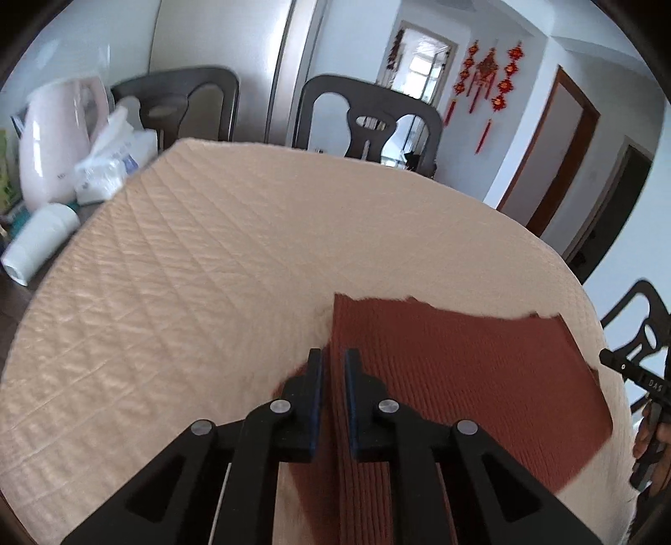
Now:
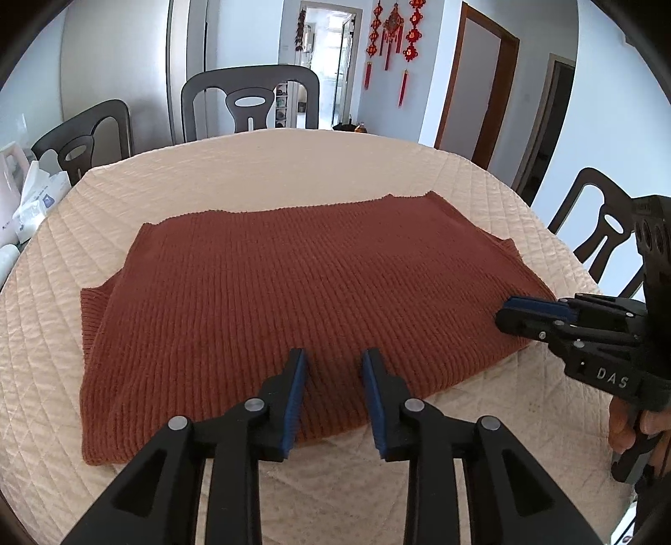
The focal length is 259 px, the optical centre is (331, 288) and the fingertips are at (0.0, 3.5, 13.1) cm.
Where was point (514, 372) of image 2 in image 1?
[585, 477]
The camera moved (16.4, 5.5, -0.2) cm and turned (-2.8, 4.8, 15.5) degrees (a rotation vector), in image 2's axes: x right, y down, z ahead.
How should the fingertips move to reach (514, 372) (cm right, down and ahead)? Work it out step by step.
Same point in image 1: (585, 477)
Lens distortion: too large to triangulate
Depth ≈ 14.2 cm
Right of the camera ≈ 12.9 cm
Down from the camera ≈ 5.9 cm
Offset = (right, down, depth) - fingertips = (12.9, 5.9, 14.2) - (0.0, 3.5, 13.1) = (12.9, 2.4, 1.1) cm
Between the fingers? no
